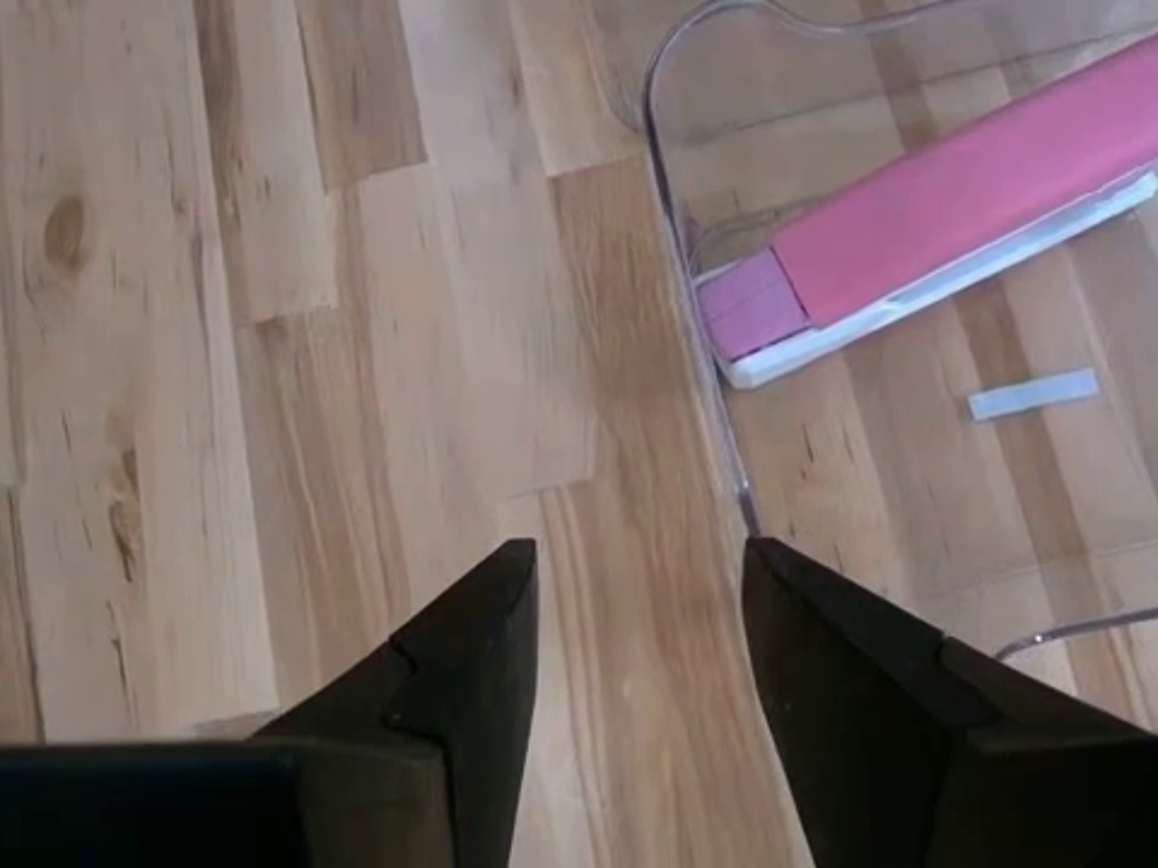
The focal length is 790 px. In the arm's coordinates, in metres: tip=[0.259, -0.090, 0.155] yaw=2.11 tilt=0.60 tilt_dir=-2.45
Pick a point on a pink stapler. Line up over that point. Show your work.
Pink stapler: at (997, 179)
Where the gripper would land: (658, 603)
Offset right in the image: about 0.096 m
Offset up in the image: about 0.112 m
Image right, in the arm's axes = (cos(yaw), sin(yaw)) = (cos(2.11), sin(2.11)) = (-0.513, 0.858)
Image up, in the arm's axes = (-sin(yaw), cos(yaw)) = (-0.858, -0.513)
Move = offset right * image right + offset up * image up = 0.096 * (-0.513, 0.858) + 0.112 * (-0.858, -0.513) = (-0.145, 0.025) m
Target = tip + move = (0.259, -0.090) + (-0.145, 0.025) = (0.114, -0.065) m
Length of the move = sqrt((-0.145)^2 + 0.025^2) = 0.147 m
Lined up already (within 0.02 m)? 0.147 >= 0.02, so no
